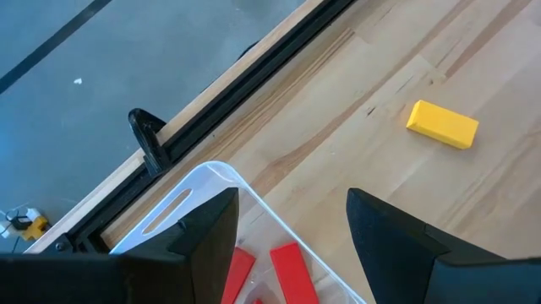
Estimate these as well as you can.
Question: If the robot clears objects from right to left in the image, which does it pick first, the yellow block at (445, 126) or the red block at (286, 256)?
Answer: The yellow block

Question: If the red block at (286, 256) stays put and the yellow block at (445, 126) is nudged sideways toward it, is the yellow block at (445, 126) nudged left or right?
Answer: Left

